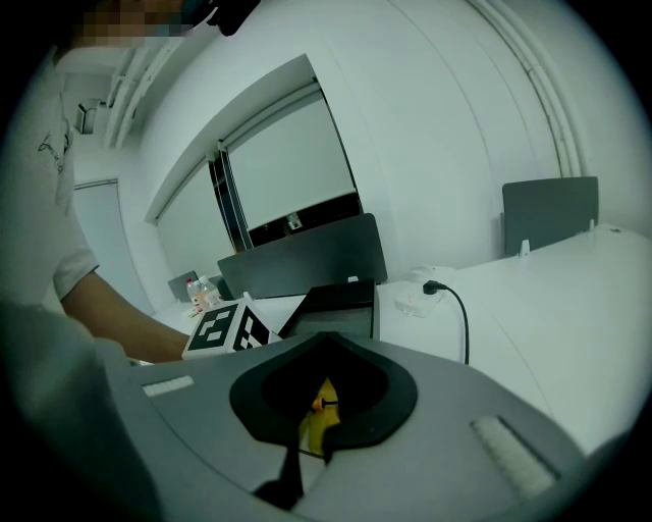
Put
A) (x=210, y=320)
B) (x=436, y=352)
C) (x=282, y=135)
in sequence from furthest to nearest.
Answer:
(x=282, y=135)
(x=436, y=352)
(x=210, y=320)

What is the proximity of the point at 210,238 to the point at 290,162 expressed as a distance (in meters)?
0.814

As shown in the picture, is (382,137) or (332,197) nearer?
(382,137)

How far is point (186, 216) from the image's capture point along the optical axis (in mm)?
1017

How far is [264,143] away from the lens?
72.3cm

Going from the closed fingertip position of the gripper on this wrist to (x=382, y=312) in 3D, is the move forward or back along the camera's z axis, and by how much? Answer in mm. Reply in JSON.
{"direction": "forward", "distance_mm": 291}

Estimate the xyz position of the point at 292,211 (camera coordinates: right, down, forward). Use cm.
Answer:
(-18.6, -24.7, 79.9)

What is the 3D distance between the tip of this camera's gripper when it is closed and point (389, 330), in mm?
293

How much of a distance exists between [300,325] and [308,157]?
2.461 ft

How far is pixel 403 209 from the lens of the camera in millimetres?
486

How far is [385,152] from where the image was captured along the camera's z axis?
0.442m

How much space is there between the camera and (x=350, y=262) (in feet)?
1.686

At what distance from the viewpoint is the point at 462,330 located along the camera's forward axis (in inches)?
9.48

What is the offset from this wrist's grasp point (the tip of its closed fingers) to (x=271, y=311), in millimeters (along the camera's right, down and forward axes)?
(-216, 162, 466)

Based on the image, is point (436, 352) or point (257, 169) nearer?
point (436, 352)

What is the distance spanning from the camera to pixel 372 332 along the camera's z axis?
0.247 meters

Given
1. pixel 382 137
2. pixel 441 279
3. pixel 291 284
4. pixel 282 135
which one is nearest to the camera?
pixel 441 279

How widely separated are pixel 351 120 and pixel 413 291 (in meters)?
0.587

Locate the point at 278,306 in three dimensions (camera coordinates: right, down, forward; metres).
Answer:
(-0.201, 0.202, 0.600)

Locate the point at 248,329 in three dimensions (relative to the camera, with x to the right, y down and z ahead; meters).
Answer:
(-0.079, 0.072, 0.135)

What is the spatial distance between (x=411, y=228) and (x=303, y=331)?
0.474 metres

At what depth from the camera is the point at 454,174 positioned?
405 mm

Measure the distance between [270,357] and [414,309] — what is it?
0.367m

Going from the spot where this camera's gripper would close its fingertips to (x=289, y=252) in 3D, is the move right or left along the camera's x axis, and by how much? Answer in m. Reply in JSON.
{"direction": "left", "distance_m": 0.135}

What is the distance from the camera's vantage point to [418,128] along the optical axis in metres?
0.388

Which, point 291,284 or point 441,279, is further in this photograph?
point 291,284

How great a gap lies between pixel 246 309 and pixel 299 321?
0.241 m
